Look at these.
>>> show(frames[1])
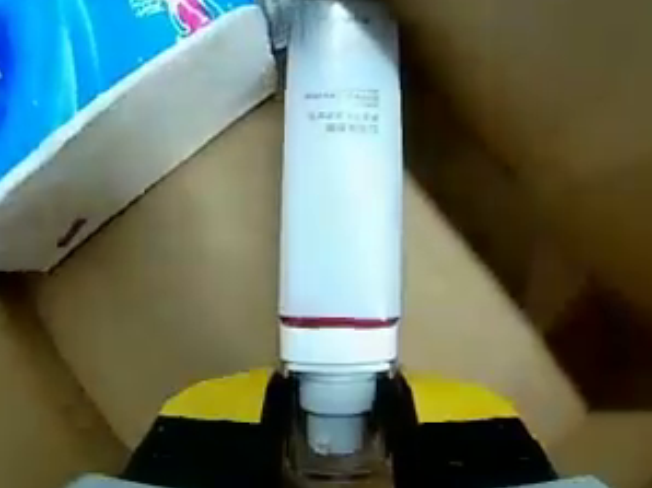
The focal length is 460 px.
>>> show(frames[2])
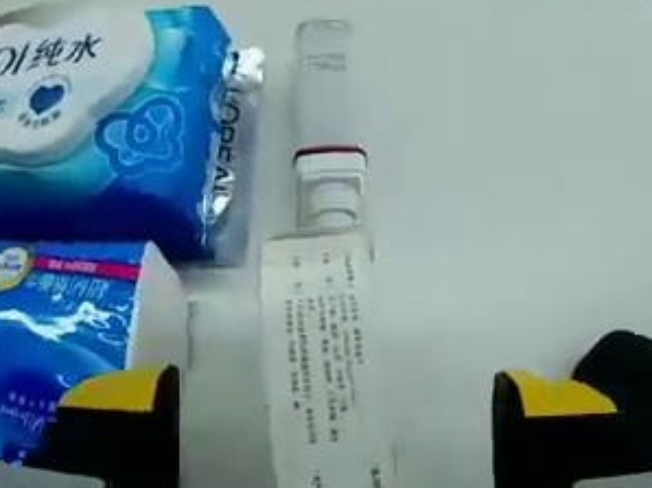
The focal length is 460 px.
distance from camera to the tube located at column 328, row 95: 18.4 cm
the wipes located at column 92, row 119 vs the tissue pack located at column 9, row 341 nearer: the tissue pack
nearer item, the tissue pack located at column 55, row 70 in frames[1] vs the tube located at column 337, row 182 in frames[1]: the tissue pack
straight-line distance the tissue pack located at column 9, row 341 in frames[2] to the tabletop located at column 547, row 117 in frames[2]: 25.1 cm
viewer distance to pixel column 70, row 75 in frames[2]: 14.3 cm
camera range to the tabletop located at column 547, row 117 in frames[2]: 21.4 cm
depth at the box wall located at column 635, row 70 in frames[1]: 5.9 cm
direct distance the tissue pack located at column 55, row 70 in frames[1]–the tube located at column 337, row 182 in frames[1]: 6.5 cm
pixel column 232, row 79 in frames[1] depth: 10.4 cm
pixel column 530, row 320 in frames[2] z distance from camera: 17.2 cm
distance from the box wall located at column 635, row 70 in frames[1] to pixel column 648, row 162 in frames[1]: 2.0 cm
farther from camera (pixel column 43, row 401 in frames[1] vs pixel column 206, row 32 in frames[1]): pixel column 43, row 401 in frames[1]
